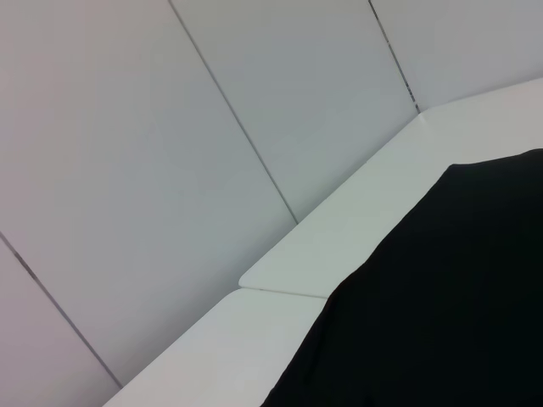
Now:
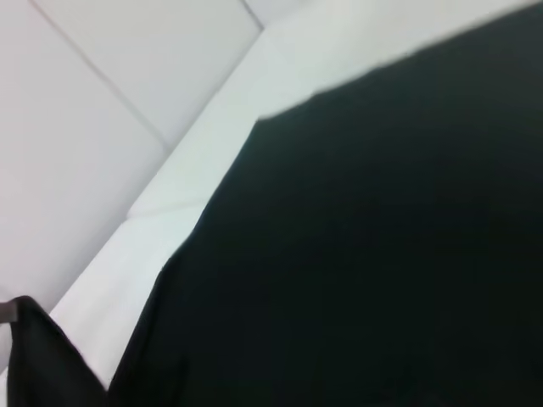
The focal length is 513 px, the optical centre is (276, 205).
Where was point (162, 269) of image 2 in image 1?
[283, 382]
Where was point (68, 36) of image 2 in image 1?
[224, 78]
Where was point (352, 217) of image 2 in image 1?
out of view
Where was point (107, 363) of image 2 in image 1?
out of view
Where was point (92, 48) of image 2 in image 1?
[245, 95]
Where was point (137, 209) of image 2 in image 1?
[251, 280]
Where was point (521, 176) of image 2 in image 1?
out of view
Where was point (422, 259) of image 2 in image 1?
out of view
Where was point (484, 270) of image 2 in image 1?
out of view
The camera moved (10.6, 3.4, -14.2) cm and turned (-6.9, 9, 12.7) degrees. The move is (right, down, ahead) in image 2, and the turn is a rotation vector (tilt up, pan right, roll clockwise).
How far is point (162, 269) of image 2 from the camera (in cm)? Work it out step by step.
Match in image 1: (283, 382)
Lens distortion: small
Without the rotation = (283, 382) rotated by (6.9, -9, -12.7) degrees = (235, 319)
Shift in x = 235 - 162 = 73 px
Pixels from centre = 235 - 276 = -41 px
Depth = (focal length · move right - pixels from centre · move ahead) / shift = (513 · 10.6 - (-41) · (-14.2)) / 73 = (5437.8 - 582.2) / 73 = 4855.6 / 73 = 66.5 cm
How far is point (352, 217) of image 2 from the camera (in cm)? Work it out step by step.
Match in image 1: out of view, so can't triangulate
Depth ≈ 48.3 cm
